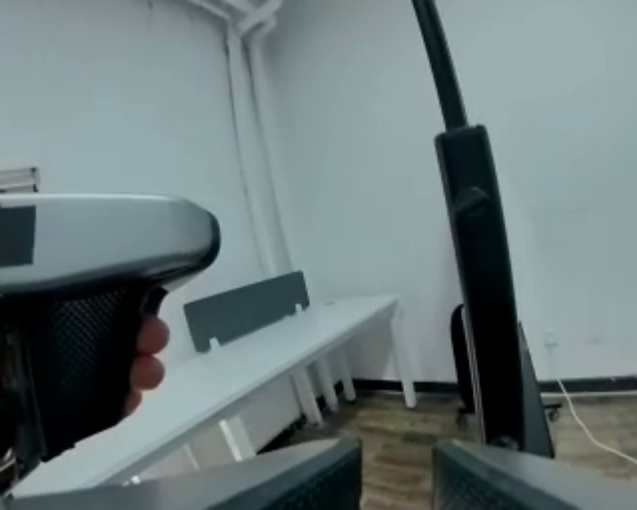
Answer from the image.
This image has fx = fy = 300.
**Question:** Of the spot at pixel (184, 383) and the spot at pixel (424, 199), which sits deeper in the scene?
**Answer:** spot at pixel (424, 199)

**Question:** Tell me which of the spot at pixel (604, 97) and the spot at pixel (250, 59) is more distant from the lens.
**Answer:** spot at pixel (250, 59)

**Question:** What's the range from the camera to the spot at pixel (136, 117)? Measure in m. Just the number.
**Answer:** 1.49

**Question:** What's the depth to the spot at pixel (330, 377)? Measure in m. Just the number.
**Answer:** 2.02

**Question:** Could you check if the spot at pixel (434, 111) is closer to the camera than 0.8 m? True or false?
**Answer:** False

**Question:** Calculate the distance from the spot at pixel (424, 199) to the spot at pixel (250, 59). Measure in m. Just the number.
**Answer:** 1.59

